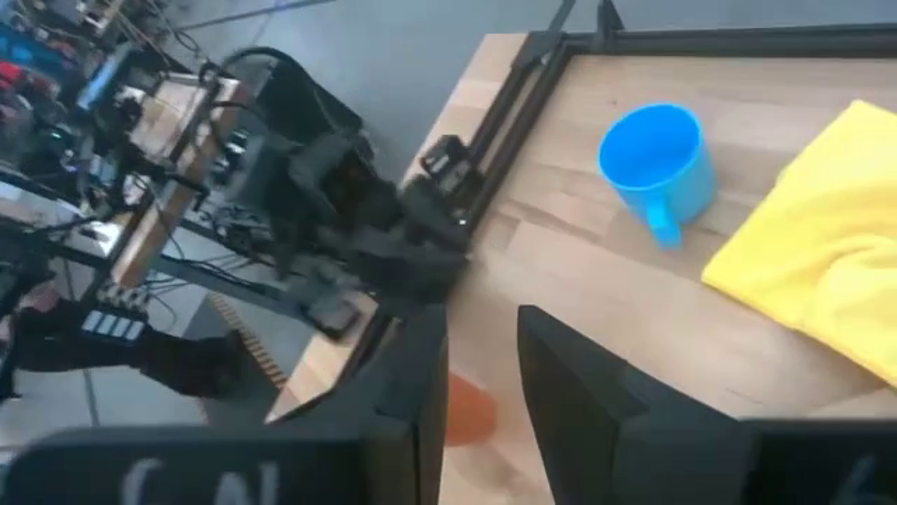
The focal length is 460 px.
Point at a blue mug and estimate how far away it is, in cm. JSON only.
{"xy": [652, 153], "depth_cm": 44.9}
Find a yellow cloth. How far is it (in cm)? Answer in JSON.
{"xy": [805, 264], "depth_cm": 35.5}
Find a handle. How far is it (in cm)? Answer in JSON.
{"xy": [665, 226], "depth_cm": 38.2}
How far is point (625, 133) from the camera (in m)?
0.433
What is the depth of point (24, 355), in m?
1.372
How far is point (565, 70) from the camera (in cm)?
63.4
